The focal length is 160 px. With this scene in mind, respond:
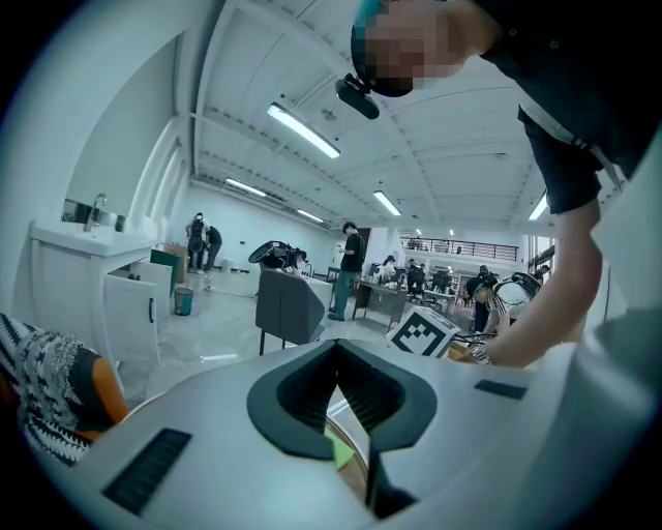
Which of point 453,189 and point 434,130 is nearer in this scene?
point 434,130

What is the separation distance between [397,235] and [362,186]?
1.84 m

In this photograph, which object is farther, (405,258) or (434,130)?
(405,258)

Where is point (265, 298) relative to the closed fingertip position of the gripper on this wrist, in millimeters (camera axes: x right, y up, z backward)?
(-407, -161, -745)

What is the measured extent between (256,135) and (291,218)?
305.4 cm

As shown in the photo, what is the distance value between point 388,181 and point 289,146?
211.2 centimetres

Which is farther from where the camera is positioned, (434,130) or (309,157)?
(309,157)

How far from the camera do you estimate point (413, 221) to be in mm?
4126

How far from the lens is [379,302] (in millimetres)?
2804

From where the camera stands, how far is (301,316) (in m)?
0.81

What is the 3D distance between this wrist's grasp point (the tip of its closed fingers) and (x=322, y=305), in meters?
0.78

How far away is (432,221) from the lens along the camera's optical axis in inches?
151.41

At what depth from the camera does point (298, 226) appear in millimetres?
5125

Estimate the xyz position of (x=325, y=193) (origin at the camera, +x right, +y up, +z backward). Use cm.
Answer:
(-23.4, 192.9, -414.3)

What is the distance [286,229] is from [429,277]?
4.75 metres

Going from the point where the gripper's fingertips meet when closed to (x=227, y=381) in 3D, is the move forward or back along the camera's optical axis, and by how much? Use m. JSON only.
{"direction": "back", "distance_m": 0.053}

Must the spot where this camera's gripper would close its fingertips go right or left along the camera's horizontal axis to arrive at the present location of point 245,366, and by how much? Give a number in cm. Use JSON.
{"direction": "left", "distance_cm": 5.6}

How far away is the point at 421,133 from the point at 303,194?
3568mm

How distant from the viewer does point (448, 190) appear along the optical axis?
101.90 inches

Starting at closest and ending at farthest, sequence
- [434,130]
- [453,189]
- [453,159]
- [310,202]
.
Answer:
[434,130], [453,159], [453,189], [310,202]

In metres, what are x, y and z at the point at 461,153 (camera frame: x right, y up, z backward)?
(1.870, 1.583, -1.610)

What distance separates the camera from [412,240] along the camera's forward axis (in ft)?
14.49

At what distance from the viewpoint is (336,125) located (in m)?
1.83

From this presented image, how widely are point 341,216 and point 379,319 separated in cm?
353.9

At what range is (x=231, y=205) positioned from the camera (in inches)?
160.83

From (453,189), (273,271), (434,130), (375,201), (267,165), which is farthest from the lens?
(375,201)

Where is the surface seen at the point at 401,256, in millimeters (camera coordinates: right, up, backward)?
(2052, 174, -4474)
